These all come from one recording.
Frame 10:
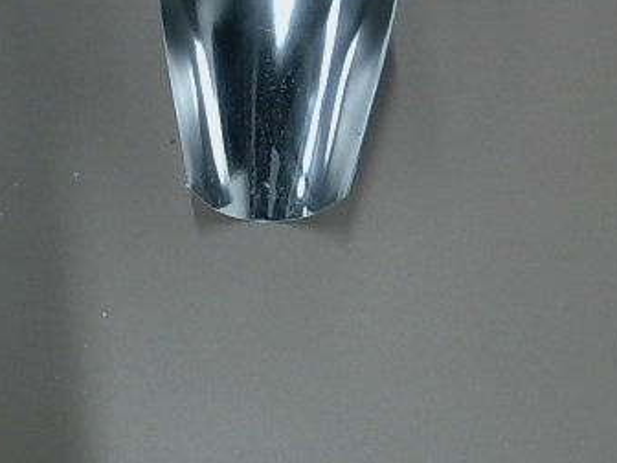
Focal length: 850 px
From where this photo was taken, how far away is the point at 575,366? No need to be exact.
The depth is 15 inches.
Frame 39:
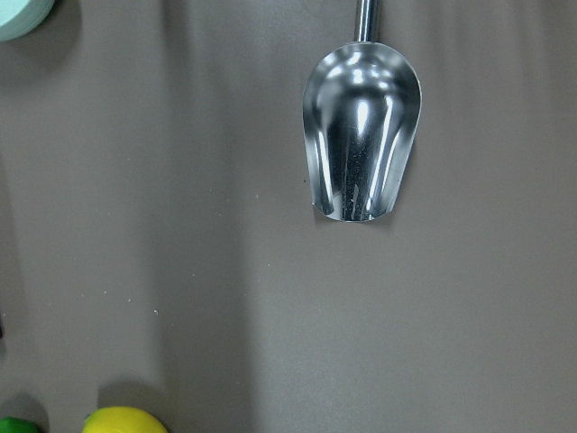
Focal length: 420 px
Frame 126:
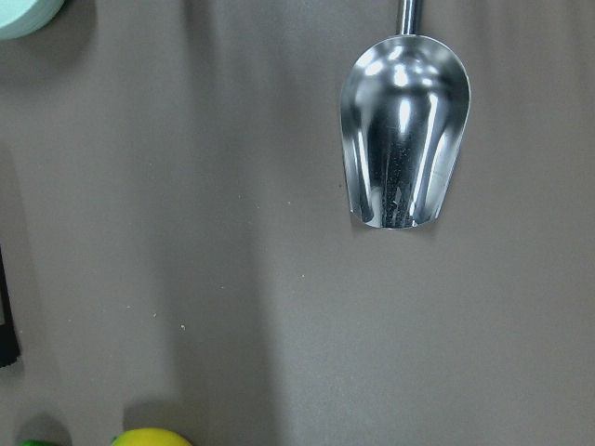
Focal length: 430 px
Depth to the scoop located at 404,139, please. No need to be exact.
The scoop located at 404,139 sits about 13 inches away.
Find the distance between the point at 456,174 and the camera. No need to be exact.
That's 14 inches.
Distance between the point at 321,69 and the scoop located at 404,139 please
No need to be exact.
Best guess: 4 inches.
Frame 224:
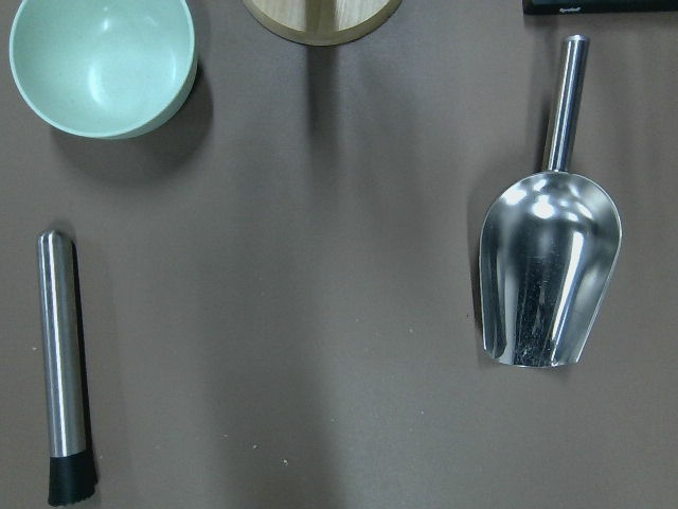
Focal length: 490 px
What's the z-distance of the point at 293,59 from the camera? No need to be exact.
It's roughly 16 inches from the lens.
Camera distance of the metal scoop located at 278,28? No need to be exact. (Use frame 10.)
Estimated at 14 inches.
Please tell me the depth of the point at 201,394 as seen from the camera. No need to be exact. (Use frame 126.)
I'd say 15 inches.
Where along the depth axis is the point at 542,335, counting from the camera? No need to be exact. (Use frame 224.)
Close to 14 inches.
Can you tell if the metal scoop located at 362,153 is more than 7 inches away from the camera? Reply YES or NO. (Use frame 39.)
YES
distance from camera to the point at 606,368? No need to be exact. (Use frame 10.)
I'd estimate 15 inches.
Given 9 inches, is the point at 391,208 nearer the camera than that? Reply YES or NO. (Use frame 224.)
NO
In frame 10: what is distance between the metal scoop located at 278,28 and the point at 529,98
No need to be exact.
Just about 5 inches.
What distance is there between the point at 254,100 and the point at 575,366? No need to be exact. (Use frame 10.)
Just about 7 inches.
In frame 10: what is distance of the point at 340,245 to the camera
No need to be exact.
15 inches, roughly.
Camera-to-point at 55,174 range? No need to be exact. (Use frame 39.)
Roughly 15 inches.
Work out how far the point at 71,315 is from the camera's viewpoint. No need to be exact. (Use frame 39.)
Maybe 15 inches.
